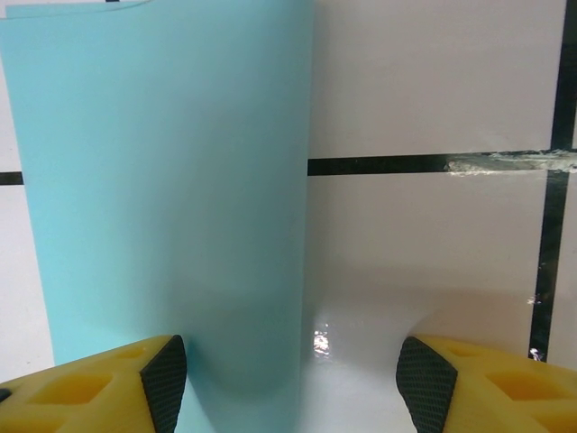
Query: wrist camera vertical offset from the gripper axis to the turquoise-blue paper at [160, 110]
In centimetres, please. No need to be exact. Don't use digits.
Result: Up six centimetres.
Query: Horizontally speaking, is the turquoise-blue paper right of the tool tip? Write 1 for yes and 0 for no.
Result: 0
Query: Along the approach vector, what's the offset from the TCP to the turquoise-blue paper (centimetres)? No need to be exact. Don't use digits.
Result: Two centimetres.
